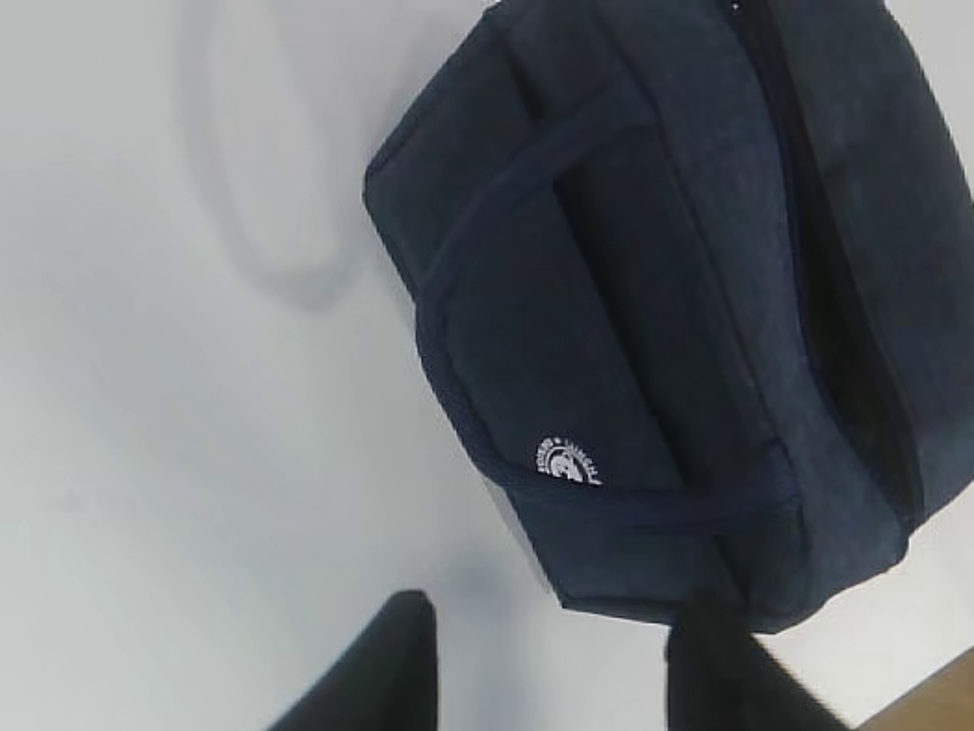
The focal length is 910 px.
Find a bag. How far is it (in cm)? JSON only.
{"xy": [687, 316], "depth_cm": 27.7}
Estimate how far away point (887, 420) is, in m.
0.316
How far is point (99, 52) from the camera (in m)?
0.366
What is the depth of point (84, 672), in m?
0.357
